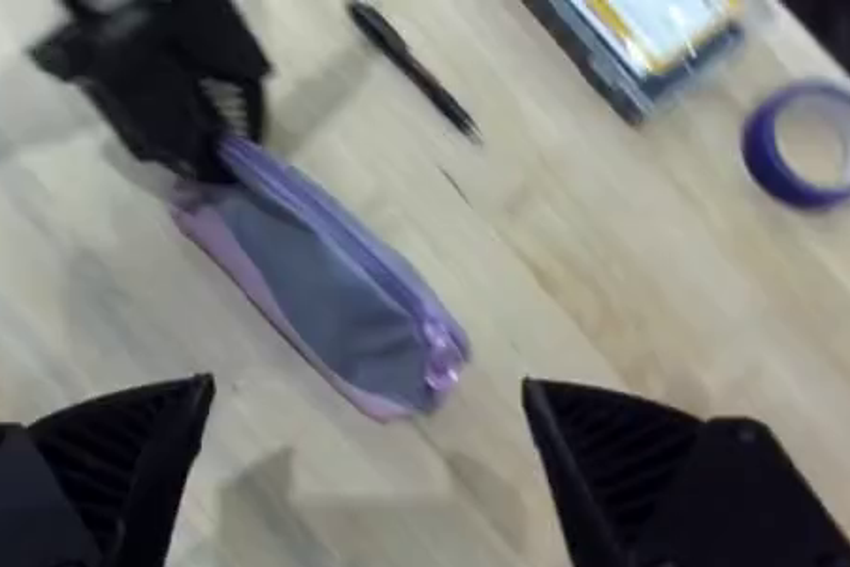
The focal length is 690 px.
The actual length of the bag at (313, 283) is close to 0.179 meters.
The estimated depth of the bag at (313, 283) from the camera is 0.403 meters.
